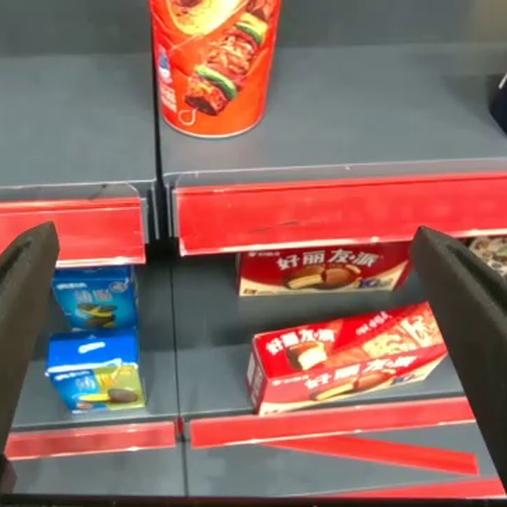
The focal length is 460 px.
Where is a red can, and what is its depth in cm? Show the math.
Position in the image: (210, 64)
Endpoints: (157, 69), (271, 69)
Size in pixels = 271 - 157 = 114 px
True size ~ 6.9 cm
Depth = focal length * true size / size in pixels = 460 * 6.9 / 114 = 27.8 cm
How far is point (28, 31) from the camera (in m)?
0.37
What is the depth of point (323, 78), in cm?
34.2
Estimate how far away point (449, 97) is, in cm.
32.7
